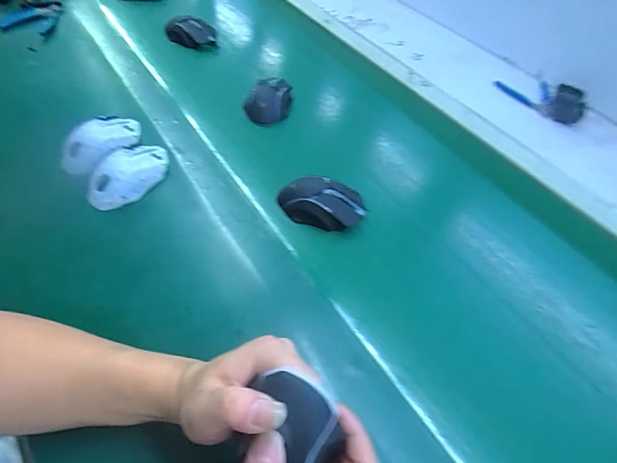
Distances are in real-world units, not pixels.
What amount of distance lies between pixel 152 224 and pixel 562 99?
0.780 m

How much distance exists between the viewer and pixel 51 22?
2.459 ft

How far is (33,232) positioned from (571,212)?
2.383 feet

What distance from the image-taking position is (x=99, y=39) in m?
0.734

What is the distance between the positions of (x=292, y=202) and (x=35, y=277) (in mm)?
301

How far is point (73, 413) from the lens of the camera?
29.1 centimetres

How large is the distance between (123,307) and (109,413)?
0.416 feet

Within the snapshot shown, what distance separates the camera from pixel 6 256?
420 mm

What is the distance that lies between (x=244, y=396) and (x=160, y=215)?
1.073 feet

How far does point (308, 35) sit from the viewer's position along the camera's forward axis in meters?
0.822

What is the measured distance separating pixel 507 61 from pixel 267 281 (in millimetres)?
760

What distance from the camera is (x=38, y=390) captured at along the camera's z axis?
285 mm

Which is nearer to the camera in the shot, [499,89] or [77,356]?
[77,356]

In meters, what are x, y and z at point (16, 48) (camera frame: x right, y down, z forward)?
(-0.544, -0.340, 0.689)

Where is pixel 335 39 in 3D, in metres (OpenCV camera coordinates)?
(0.057, -0.408, 0.785)

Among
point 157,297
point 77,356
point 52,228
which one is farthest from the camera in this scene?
point 52,228

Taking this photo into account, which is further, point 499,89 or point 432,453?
point 499,89

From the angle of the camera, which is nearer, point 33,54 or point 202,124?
point 202,124

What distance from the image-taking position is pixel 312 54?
0.777 meters

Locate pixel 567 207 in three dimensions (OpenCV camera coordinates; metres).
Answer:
(0.383, -0.035, 0.547)

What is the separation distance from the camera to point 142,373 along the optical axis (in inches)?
11.31

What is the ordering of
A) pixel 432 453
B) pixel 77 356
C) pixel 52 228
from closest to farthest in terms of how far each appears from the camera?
pixel 77 356
pixel 432 453
pixel 52 228

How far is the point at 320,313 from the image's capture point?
1.324ft
